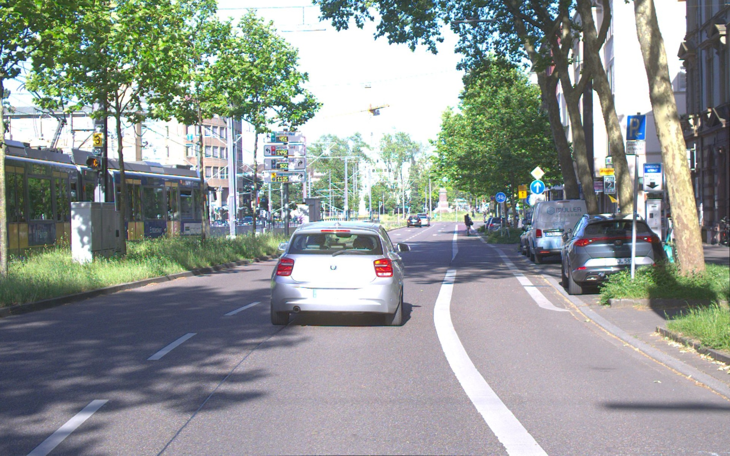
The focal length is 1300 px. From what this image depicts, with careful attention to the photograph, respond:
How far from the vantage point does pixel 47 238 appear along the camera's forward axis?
35.3m

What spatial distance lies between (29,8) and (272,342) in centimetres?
1205

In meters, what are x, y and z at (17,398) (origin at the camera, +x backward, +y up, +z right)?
(-10.60, -1.41, -2.80)

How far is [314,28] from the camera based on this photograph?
4736cm

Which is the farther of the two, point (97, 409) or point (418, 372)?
point (418, 372)

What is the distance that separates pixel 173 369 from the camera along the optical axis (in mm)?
12473

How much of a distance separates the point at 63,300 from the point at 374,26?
19517mm

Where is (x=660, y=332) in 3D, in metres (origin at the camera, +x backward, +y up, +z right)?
(-16.70, -1.39, 3.82)

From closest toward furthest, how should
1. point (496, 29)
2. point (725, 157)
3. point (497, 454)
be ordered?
point (497, 454) → point (496, 29) → point (725, 157)

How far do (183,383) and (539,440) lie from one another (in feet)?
12.6

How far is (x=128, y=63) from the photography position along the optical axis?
3102 centimetres

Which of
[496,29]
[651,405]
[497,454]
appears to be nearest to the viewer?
[497,454]

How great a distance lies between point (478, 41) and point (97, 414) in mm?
42744

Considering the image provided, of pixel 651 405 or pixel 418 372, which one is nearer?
pixel 651 405

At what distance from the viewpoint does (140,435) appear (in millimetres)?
8747

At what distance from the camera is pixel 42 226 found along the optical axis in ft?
114

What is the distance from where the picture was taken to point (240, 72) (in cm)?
4090

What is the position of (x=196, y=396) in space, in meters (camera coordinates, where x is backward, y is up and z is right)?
(-10.70, -1.41, -1.36)

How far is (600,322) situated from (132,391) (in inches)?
381

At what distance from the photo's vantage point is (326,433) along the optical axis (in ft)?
29.5

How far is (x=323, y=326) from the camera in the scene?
1709 cm

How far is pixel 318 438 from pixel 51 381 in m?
3.73

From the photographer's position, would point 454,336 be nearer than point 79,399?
No
